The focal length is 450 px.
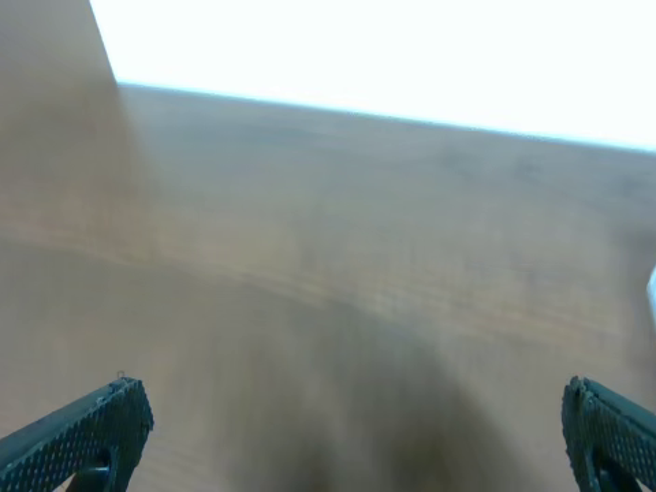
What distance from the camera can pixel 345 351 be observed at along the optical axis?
0.32 metres

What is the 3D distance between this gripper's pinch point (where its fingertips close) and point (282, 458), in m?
0.20

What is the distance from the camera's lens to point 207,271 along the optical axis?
386 millimetres

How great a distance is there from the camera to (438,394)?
0.963 ft

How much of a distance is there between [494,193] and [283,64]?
1.087ft

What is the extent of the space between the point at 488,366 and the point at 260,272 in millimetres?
197

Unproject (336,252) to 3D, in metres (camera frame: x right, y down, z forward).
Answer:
(0.009, 0.006, 0.402)

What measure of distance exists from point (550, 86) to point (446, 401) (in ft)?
1.37

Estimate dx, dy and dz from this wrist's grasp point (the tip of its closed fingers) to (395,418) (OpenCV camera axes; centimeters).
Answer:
(4.0, 7.7, 18.7)

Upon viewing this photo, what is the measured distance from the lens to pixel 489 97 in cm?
54.9

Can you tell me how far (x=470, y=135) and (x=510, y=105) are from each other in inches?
2.35

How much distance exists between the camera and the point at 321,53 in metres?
0.57

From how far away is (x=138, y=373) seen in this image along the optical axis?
311 mm

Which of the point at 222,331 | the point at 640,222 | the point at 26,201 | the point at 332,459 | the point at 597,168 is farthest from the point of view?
the point at 597,168

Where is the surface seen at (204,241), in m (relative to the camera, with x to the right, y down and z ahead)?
(-0.113, -0.004, 0.416)

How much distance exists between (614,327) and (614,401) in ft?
1.02

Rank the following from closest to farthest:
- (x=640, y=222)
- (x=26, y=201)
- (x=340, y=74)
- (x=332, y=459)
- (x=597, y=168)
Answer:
(x=332, y=459) < (x=640, y=222) < (x=26, y=201) < (x=597, y=168) < (x=340, y=74)

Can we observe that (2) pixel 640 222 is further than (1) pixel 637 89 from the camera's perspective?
No

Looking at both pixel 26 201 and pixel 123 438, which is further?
pixel 26 201

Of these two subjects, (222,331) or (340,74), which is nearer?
(222,331)

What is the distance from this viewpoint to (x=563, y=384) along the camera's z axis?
296 mm

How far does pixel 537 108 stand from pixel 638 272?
256 millimetres

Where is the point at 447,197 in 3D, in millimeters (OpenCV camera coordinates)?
(127, -51, 464)

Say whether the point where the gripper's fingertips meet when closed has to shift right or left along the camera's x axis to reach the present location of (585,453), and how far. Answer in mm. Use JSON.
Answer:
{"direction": "right", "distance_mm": 46}

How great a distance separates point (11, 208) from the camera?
0.46 metres

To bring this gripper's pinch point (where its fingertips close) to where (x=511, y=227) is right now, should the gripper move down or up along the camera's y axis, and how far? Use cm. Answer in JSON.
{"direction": "up", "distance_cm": 5.2}

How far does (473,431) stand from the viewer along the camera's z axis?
274 millimetres
